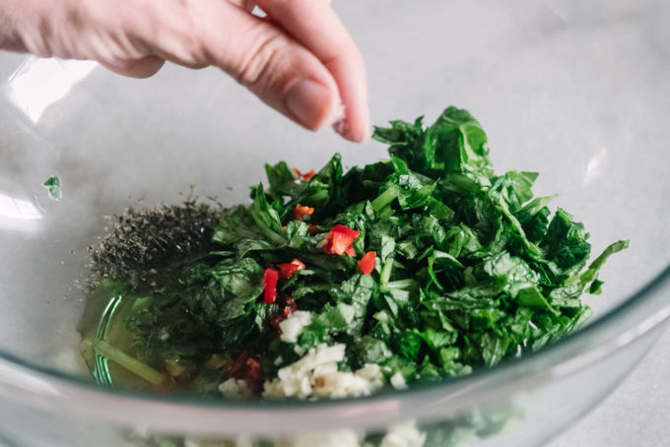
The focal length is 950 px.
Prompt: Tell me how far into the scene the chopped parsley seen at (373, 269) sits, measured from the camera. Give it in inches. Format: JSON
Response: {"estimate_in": 11.5}

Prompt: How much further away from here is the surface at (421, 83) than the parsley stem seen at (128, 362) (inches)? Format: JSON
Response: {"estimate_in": 3.1}

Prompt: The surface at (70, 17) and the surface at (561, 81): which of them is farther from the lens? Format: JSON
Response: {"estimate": "surface at (561, 81)"}

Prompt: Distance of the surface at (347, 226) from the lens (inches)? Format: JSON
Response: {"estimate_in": 11.9}

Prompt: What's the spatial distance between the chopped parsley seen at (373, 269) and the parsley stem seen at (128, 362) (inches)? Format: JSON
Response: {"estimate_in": 3.4}

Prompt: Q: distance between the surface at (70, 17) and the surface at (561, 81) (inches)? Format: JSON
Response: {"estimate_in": 7.7}

